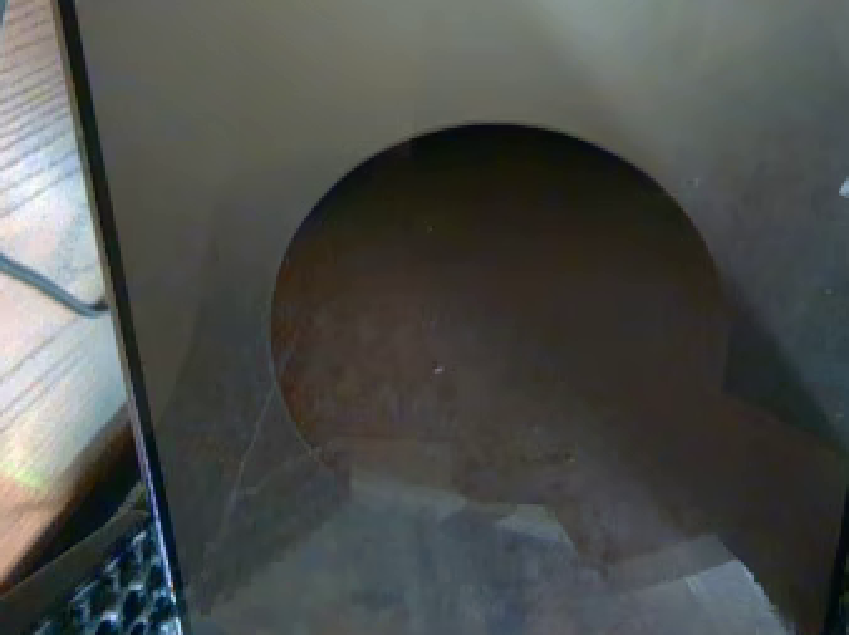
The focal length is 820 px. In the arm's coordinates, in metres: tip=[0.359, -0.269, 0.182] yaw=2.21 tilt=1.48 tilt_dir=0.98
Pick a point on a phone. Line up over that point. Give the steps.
Phone: at (498, 325)
Going straight down, the gripper lands at: (495, 561)
Gap right in the image ≈ 0.029 m
Gap up in the image ≈ 0.012 m
Image right, in the arm's axes = (cos(yaw), sin(yaw)) = (cos(2.21), sin(2.21)) = (-0.597, 0.803)
Image up, in the arm's axes = (-sin(yaw), cos(yaw)) = (-0.803, -0.597)
Move = gap right · image right + gap up · image up = 0.029 · (-0.597, 0.803) + 0.012 · (-0.803, -0.597) = (-0.027, 0.016) m
Goal = tip + move = (0.359, -0.269) + (-0.027, 0.016) = (0.332, -0.253) m
Distance to move = √((-0.027)² + 0.016²) = 0.031 m
Lined up to begin with (within 0.02 m)? 0.031 ≥ 0.02, so no
